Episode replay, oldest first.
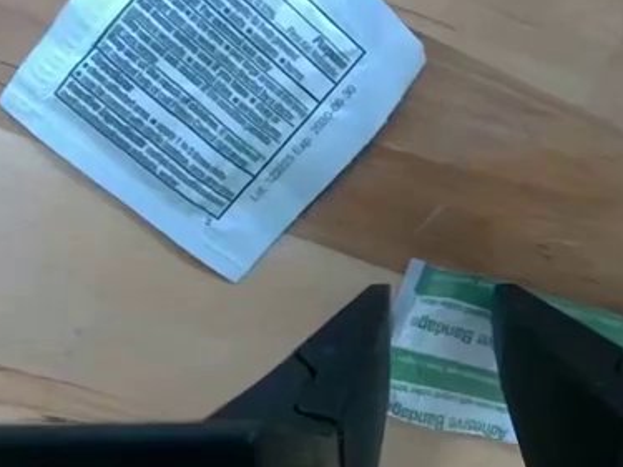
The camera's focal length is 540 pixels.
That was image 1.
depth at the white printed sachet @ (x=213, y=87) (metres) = 0.104
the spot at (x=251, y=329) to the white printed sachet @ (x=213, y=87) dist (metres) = 0.051
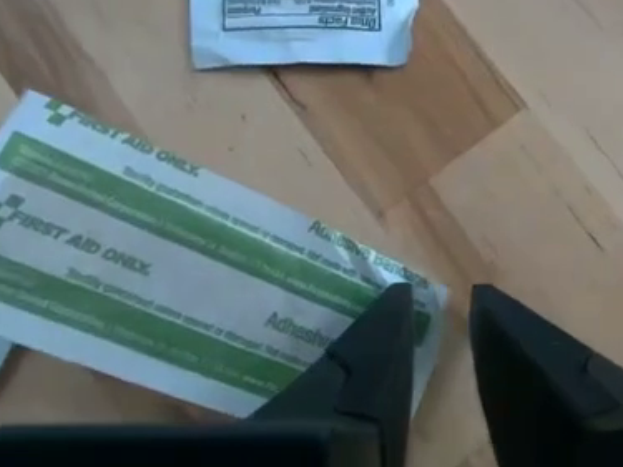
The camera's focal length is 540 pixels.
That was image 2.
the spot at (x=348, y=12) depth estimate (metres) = 0.118
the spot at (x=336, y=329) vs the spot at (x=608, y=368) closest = spot at (x=608, y=368)
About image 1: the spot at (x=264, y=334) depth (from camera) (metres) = 0.121
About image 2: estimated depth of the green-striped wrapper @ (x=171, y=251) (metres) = 0.113
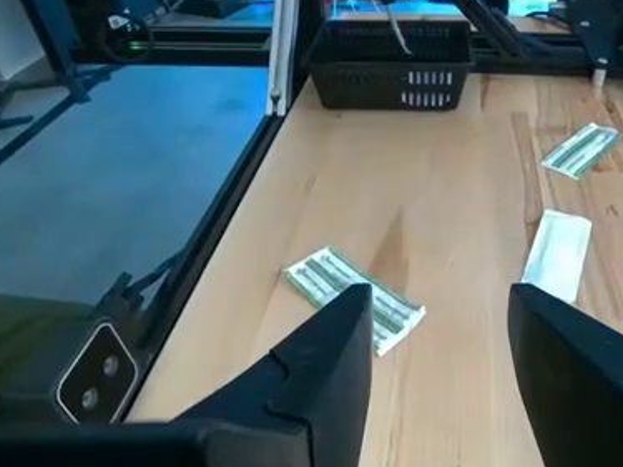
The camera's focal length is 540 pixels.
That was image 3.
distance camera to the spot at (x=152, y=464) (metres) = 0.038
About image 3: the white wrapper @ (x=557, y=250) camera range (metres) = 0.344
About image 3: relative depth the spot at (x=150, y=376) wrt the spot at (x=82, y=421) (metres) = 0.051
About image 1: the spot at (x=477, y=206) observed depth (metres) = 0.111
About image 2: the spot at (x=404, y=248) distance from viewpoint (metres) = 0.113
